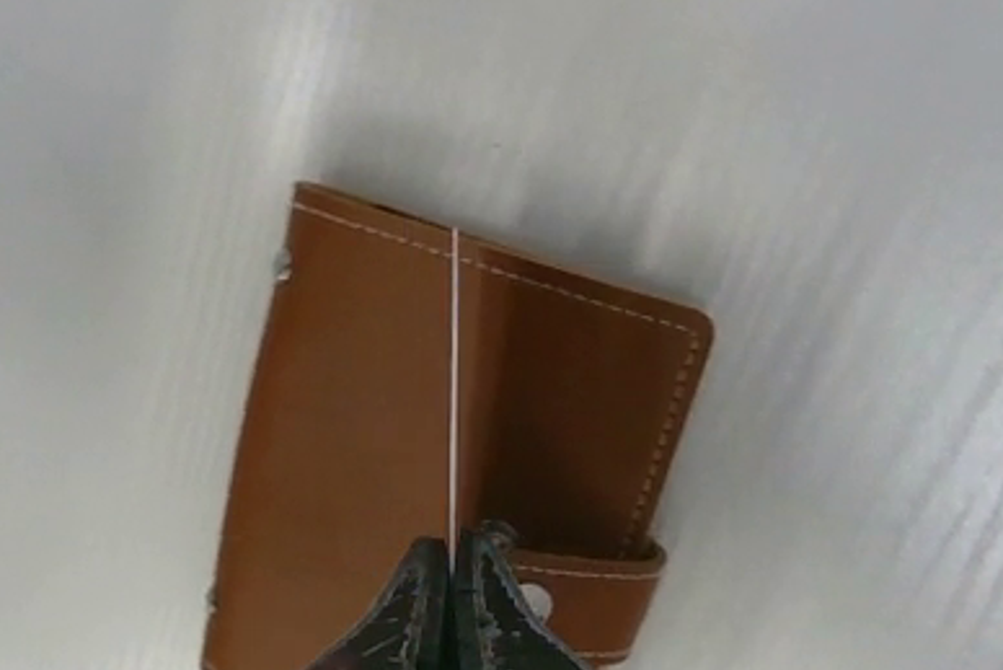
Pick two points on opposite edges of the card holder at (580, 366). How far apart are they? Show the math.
Actual size ~ 8.0 cm
Opposite edges: (241, 432), (650, 519)
Apparent size = sqrt((650 - 241)**2 + (519 - 432)**2) = 418 px
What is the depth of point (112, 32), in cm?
20.1
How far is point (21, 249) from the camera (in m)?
0.22
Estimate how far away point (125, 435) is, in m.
0.22
